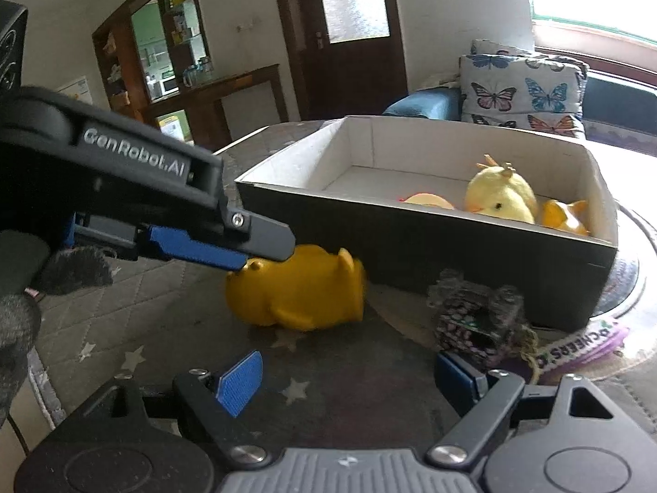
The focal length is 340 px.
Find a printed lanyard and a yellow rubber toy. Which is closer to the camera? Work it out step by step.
Printed lanyard: at (587, 345), depth: about 16.6 cm
Yellow rubber toy: at (297, 294), depth: about 19.7 cm
Compare the depths: 16.6 < 19.7
Closer to the camera: printed lanyard
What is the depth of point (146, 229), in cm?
15.6
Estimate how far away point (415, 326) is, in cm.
21.4
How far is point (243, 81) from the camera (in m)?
1.97
